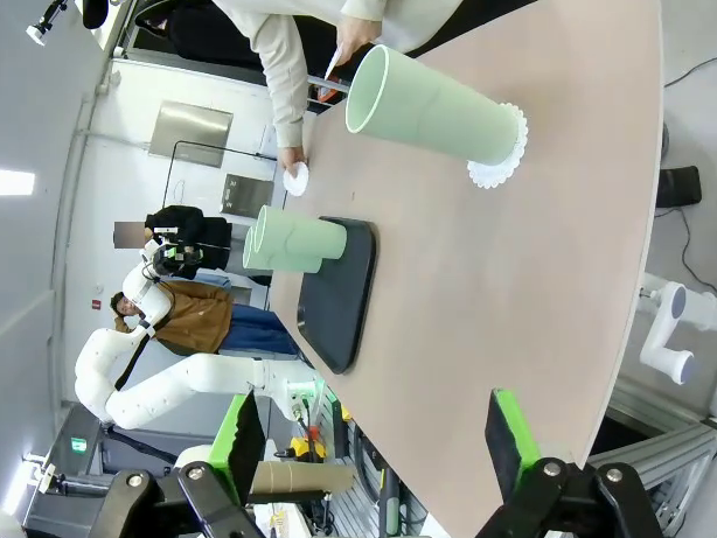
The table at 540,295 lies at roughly 34.9 cm from the camera.
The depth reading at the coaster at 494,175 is 42.8 cm.
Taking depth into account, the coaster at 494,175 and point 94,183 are 457.9 cm apart.
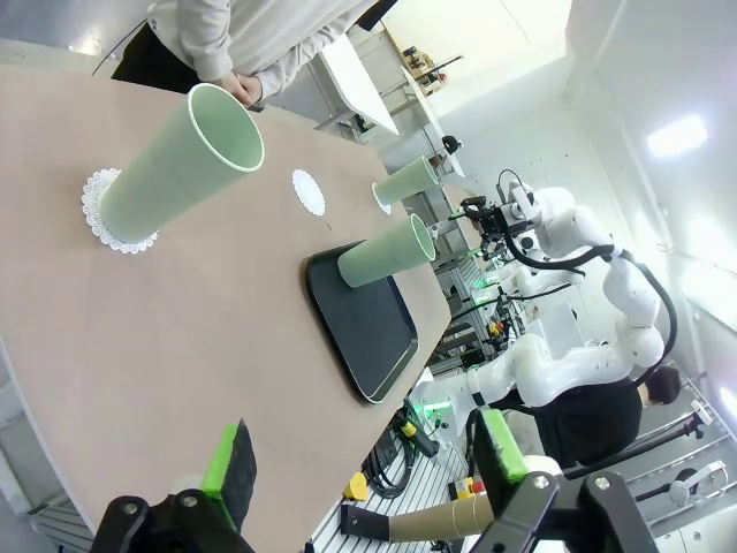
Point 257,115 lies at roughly 68.4 cm from the camera.
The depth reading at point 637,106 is 267.1 cm.
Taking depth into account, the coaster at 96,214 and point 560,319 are 289.1 cm apart.
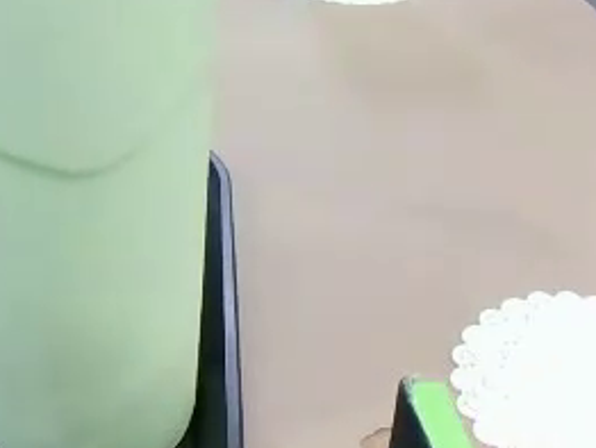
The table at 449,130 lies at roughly 41.4 cm from the camera.
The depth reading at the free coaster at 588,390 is 26.6 cm.
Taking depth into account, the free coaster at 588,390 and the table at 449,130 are 18.2 cm apart.
